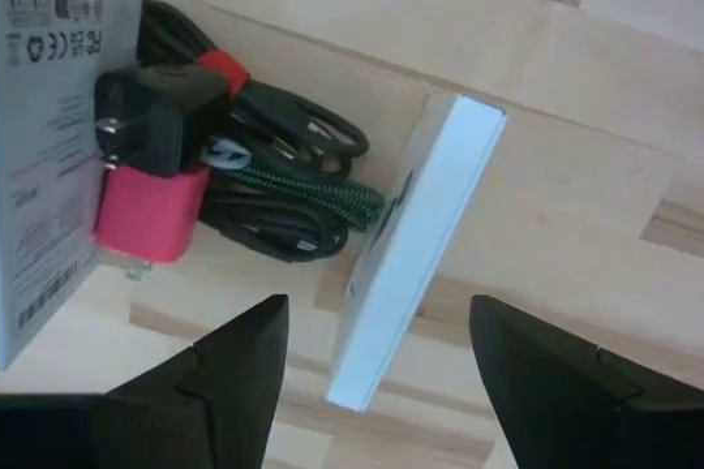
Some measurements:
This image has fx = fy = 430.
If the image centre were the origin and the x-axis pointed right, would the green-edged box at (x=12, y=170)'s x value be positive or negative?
negative
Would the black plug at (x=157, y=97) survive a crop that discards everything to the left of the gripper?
no
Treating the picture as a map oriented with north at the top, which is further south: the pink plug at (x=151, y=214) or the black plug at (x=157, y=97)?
the pink plug
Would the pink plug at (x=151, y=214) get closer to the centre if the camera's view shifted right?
no
